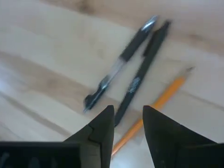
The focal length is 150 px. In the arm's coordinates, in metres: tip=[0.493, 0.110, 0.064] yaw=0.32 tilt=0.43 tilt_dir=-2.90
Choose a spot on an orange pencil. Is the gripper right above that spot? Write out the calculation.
Orange pencil: at (163, 100)
Spot straight below the gripper: (149, 82)
Error right in the image: about 0.016 m
Error up in the image: about -0.017 m
Image right, in the arm's axes = (cos(yaw), sin(yaw)) = (cos(0.32), sin(0.32)) = (0.949, 0.315)
Image up, in the arm's axes = (-sin(yaw), cos(yaw)) = (-0.315, 0.949)
Move = error right * image right + error up * image up = 0.016 * (0.949, 0.315) + (-0.017) * (-0.315, 0.949) = (0.021, -0.011) m
New position = tip + move = (0.493, 0.110) + (0.021, -0.011) = (0.514, 0.099) m
Length of the move = sqrt(0.021^2 + (-0.011)^2) = 0.024 m
Lined up (within 0.02 m)? 0.024 >= 0.02, so no
